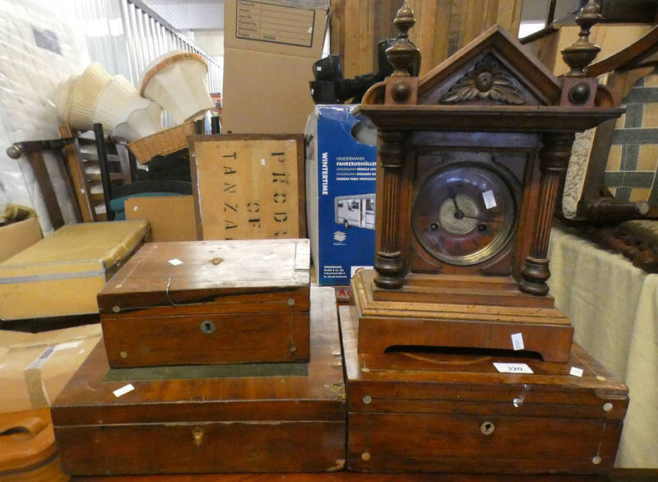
Check whether the width of the clock dial is under 7 centimetres.
Answer: No
How long is the cardboard box at (340, 192) from one end to the other? Answer in a sentence.
Answer: The maximum extent of the cardboard box at (340, 192) is roughly 44 centimetres.
Pick the nearer of the cardboard box at (340, 192) and the clock dial. Answer in a sentence.
Answer: Between the clock dial and the cardboard box at (340, 192), the nearer to the camera turns out to be the clock dial.
Estimate the camera's range to the mahogany wooden box at (209, 414). Answer in a sentence.
Answer: The camera is separated from the mahogany wooden box at (209, 414) by 60 centimetres.
